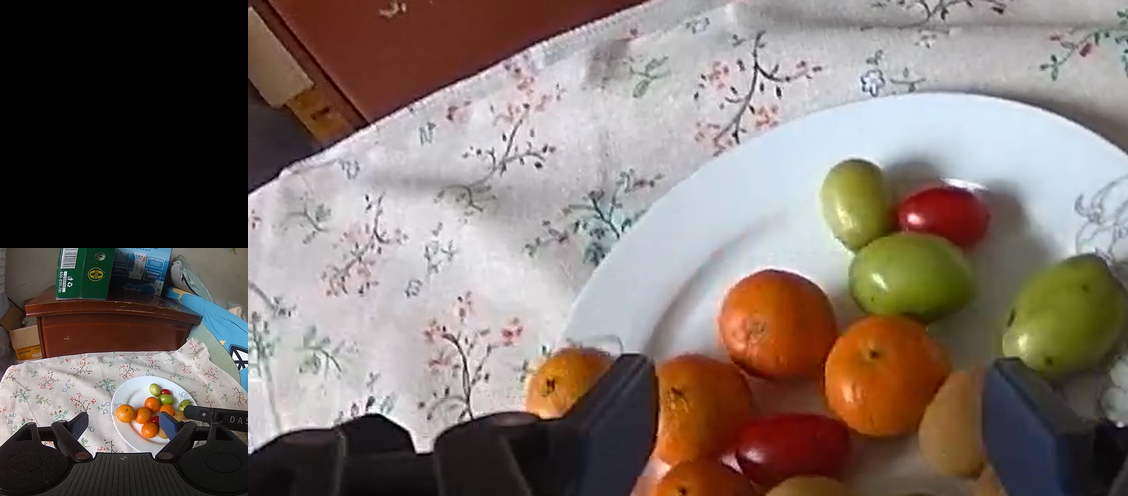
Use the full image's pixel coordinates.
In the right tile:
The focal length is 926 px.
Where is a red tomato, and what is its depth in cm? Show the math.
Location: (792, 445)
Endpoints: (735, 458), (848, 436)
Apparent span = √((848 - 735)² + (458 - 436)²) = 115 px
Real span ≈ 3.1 cm
Depth = focal length · real span / apparent span = 926 · 3.1 / 115 = 25.0 cm
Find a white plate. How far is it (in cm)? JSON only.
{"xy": [681, 268], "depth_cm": 30.4}
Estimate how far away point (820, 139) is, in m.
0.316
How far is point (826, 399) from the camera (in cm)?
25.8
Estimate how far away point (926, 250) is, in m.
0.251
